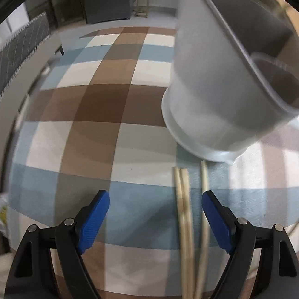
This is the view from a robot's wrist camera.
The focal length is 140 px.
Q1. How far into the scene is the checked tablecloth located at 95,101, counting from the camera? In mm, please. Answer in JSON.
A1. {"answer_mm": 166}

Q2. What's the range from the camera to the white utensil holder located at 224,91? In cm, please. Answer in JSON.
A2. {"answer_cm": 5.9}

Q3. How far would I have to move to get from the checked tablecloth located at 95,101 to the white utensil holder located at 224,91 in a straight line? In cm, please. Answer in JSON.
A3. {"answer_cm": 15.3}

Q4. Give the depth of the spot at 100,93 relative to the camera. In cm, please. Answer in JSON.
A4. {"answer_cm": 17.1}

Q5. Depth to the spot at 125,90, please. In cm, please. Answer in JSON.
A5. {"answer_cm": 17.3}

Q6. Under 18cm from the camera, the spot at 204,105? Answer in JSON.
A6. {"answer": true}

